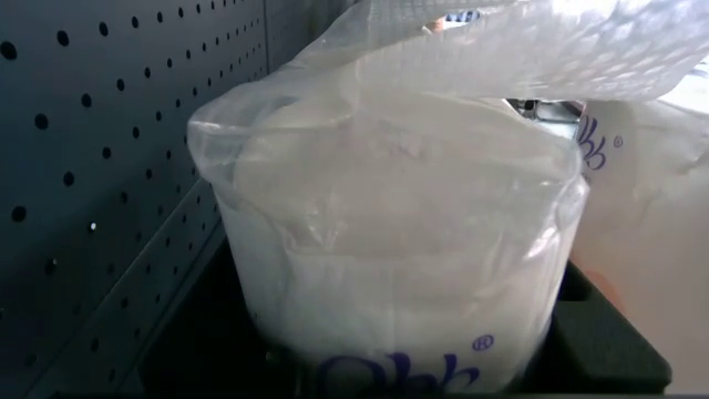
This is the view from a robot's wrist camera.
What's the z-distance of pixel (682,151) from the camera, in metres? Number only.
0.125
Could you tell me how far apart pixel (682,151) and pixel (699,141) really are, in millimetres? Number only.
5
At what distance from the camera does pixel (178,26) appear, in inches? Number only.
8.8
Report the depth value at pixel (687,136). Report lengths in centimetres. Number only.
12.5
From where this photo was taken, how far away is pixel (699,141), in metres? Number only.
0.121
